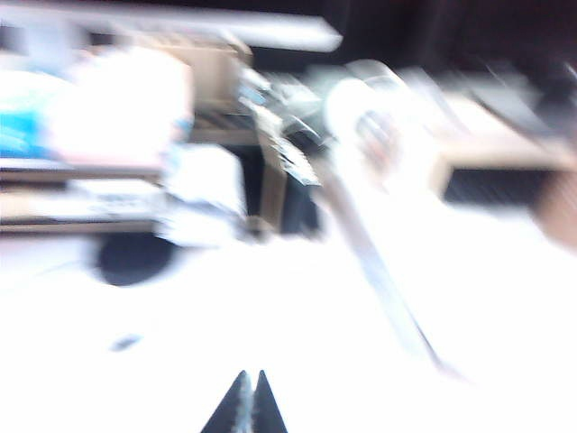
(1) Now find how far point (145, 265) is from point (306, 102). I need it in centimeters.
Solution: 39.2 cm
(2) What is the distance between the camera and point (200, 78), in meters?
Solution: 0.577 m
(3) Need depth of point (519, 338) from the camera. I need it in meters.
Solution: 0.371 m
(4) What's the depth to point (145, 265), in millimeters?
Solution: 472 mm
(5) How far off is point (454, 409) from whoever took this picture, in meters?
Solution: 0.366 m
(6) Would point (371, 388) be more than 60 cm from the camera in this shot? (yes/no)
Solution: No
